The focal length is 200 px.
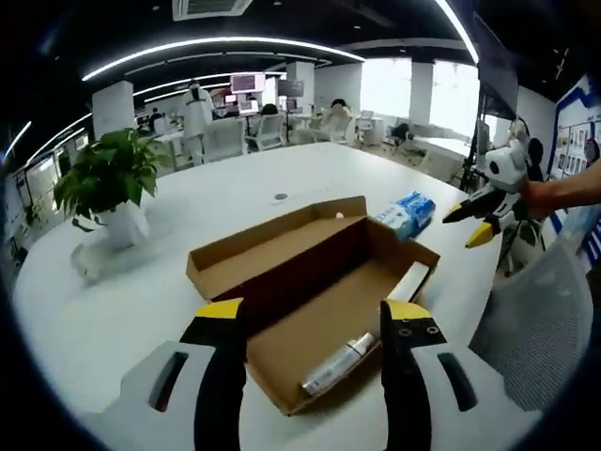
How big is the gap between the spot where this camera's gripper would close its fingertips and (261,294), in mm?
156

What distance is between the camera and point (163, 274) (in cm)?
31.9

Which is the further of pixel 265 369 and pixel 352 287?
pixel 352 287

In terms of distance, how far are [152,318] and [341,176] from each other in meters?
0.74

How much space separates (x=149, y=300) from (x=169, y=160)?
388mm

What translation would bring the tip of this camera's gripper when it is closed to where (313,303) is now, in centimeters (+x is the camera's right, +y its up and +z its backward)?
(0.9, -8.5, -17.0)

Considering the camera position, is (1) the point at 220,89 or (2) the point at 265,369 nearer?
(2) the point at 265,369

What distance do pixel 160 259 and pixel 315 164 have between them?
0.72m

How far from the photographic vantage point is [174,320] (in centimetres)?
24.1

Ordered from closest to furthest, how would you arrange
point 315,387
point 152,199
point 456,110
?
1. point 315,387
2. point 152,199
3. point 456,110

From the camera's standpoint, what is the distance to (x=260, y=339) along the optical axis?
9.35 inches

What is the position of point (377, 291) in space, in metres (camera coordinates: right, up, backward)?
(0.116, -0.126, -0.312)

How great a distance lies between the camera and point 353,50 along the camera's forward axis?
13.314ft

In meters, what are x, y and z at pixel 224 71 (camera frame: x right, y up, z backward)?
(-2.824, 4.906, -4.915)

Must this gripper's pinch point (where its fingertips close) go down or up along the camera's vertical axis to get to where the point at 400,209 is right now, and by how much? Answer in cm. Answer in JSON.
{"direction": "up", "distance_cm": 6.9}

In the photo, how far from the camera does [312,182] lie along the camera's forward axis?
70.1 centimetres

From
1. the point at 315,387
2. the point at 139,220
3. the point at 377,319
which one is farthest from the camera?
the point at 139,220

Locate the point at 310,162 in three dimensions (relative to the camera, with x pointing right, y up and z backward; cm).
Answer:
(0.6, 26.1, -90.5)

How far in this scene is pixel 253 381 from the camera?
185 mm

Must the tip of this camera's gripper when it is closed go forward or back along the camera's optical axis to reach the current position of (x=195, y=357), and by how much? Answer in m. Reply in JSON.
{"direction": "back", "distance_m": 0.072}

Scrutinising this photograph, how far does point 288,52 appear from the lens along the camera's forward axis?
166.40 inches

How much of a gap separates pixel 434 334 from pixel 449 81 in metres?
5.43

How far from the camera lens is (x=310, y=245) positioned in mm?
299

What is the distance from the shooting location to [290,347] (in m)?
0.23

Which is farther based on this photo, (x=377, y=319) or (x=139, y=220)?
(x=139, y=220)

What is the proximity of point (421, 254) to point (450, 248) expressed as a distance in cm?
20.2

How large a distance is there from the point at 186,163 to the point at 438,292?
3.40 metres
